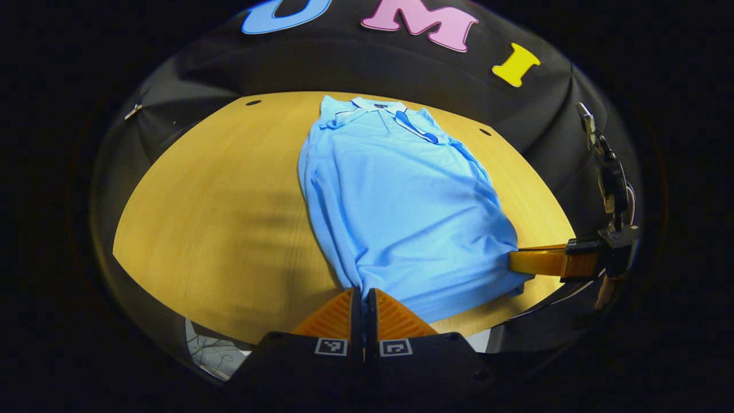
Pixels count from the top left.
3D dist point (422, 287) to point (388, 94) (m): 0.67
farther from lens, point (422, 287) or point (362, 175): point (362, 175)
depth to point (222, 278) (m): 0.13
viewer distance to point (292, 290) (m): 0.14
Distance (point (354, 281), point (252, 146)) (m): 0.29
